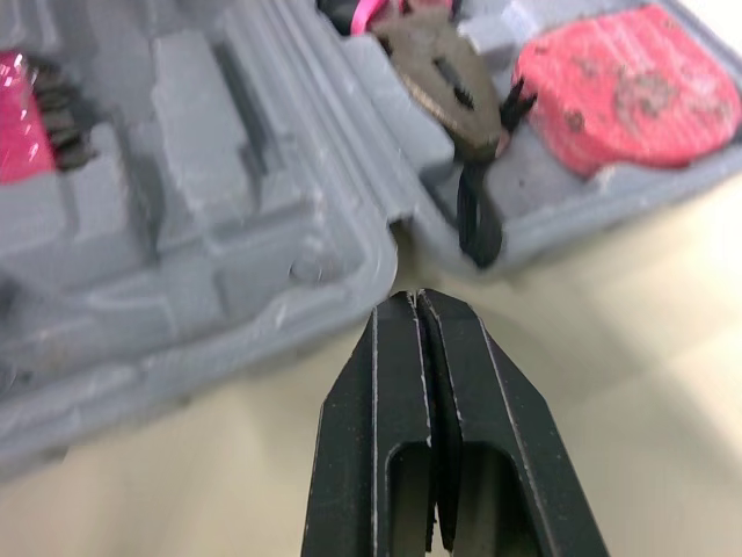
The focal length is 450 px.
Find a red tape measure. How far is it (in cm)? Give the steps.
Position in the image: (626, 76)
Edges: (539, 130), (714, 58)
Size in pixels = √((714 - 539)² + (130 - 58)²) = 189 px
Physical size ≈ 5.2 cm
Depth = focal length · physical size / size in pixels = 450 · 5.2 / 189 = 12.4 cm
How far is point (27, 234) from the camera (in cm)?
9.2
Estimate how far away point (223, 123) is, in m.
0.110
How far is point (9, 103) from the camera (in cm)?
10.7
